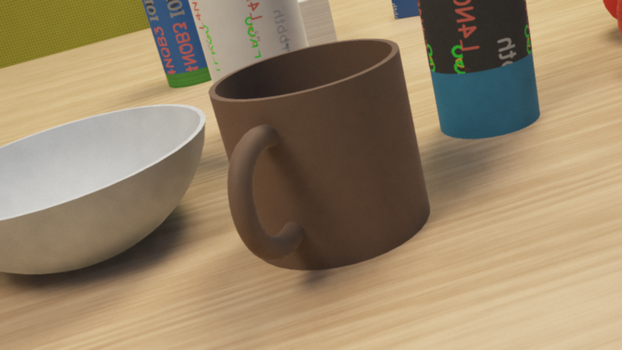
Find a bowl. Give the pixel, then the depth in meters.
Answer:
[88,168], 0.470 meters

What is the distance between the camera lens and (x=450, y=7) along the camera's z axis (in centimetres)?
39.6

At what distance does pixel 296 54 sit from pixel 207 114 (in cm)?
26.2

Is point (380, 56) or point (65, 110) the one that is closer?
point (380, 56)

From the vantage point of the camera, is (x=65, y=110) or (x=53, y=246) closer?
(x=53, y=246)

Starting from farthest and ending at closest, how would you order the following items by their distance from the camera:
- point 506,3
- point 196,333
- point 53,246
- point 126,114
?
point 126,114
point 506,3
point 53,246
point 196,333

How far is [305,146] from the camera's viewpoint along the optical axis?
0.299 metres

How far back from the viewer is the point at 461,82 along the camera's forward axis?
1.351 ft

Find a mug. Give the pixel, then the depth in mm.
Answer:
[322, 154], 301 mm

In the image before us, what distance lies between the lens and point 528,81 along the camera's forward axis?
0.416 metres

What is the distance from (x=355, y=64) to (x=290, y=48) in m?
0.139

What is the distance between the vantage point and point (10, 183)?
45.2cm

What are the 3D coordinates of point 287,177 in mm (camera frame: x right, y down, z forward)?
(-10, 1, 307)

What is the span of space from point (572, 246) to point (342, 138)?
0.102 meters

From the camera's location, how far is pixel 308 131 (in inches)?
11.69

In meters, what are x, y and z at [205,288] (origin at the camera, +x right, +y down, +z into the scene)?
(-0.048, 0.052, 0.331)

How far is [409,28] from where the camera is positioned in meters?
0.748

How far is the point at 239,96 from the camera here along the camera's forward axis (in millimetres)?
359
